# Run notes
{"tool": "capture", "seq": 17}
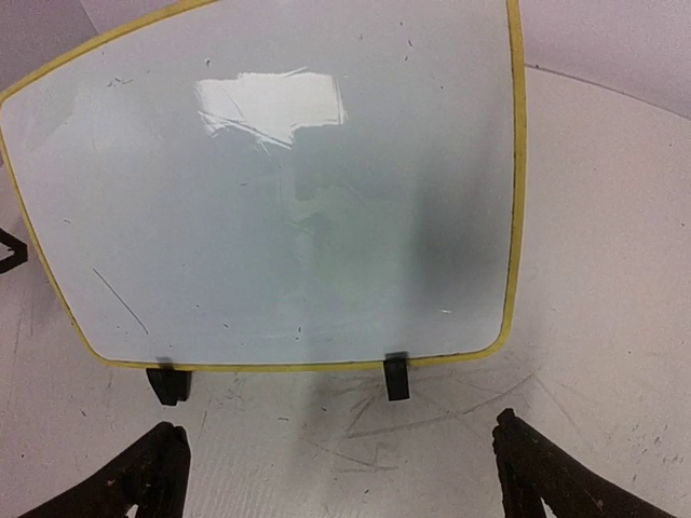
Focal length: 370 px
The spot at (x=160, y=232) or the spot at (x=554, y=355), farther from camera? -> My answer is the spot at (x=554, y=355).
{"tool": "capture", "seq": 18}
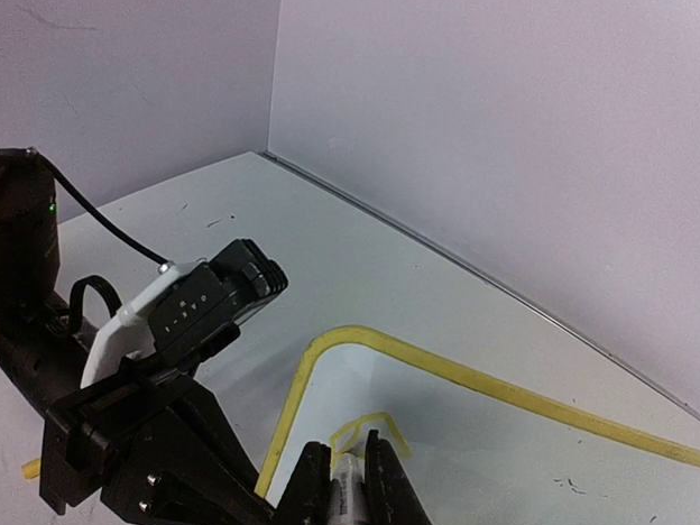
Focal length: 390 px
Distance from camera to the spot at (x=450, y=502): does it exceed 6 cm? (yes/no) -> Yes.
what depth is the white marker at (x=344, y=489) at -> Looks like 7.5 cm.
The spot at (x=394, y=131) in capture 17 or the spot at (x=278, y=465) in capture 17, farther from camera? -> Farther: the spot at (x=278, y=465) in capture 17
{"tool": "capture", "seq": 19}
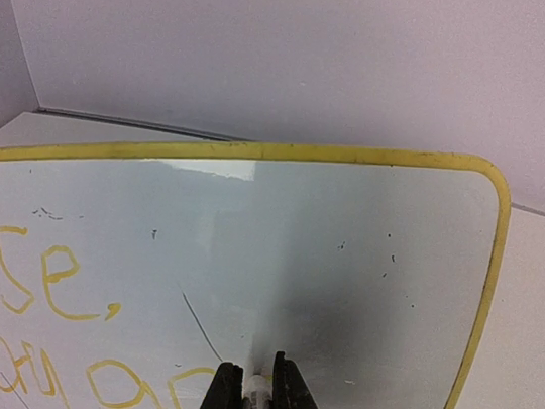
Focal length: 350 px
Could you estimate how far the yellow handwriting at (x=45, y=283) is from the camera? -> Depth: 13.0 cm.
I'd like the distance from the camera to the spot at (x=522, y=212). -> I'd say 39.4 cm.
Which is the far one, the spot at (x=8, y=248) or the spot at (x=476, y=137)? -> The spot at (x=476, y=137) is the farther one.
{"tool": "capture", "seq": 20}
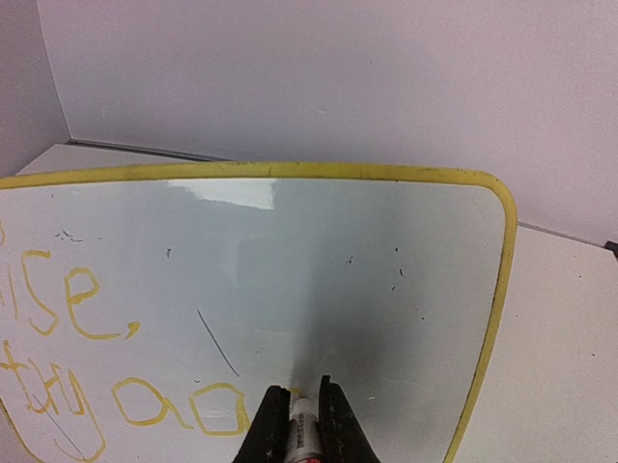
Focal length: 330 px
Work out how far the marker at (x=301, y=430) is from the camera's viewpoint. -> 7.5 cm from the camera.
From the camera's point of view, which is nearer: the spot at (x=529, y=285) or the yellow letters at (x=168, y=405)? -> The nearer one is the yellow letters at (x=168, y=405).
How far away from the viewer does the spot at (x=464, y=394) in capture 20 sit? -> The camera is 13.2 cm from the spot at (x=464, y=394) in capture 20.
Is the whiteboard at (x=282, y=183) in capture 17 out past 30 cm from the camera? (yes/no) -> No.
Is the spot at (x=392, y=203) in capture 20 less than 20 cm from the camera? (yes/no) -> Yes.
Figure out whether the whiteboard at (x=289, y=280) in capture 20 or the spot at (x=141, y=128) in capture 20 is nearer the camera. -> The whiteboard at (x=289, y=280) in capture 20, it seems.
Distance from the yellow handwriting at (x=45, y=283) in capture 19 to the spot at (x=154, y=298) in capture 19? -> Approximately 5.5 cm.
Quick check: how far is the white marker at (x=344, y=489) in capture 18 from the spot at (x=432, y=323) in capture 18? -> They're about 35.5 cm apart.
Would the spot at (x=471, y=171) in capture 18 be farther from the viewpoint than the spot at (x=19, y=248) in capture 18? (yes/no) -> Yes.
